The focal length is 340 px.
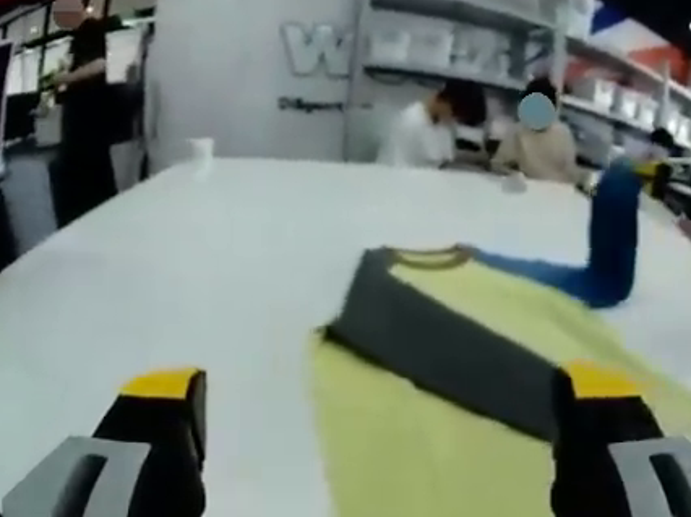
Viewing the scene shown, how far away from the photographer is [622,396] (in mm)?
69

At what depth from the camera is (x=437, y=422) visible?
0.216m

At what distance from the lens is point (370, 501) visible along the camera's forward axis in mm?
163

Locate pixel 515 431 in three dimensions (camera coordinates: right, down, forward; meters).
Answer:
(0.114, 0.125, 0.198)

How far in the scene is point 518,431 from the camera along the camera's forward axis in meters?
0.197

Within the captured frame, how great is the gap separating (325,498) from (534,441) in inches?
5.61

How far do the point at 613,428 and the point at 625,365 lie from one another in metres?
0.268

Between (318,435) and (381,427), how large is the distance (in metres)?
0.043

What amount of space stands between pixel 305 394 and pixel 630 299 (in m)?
0.421

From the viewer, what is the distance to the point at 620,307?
0.329 meters

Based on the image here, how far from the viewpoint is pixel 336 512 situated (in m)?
0.158

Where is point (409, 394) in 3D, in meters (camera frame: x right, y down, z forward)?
(0.046, 0.103, 0.241)

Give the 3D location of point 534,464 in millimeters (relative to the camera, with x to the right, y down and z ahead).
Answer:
(118, 139, 171)

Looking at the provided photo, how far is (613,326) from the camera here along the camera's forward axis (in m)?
0.297

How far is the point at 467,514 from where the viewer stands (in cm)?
14.6

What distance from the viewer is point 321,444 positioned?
7.99 inches
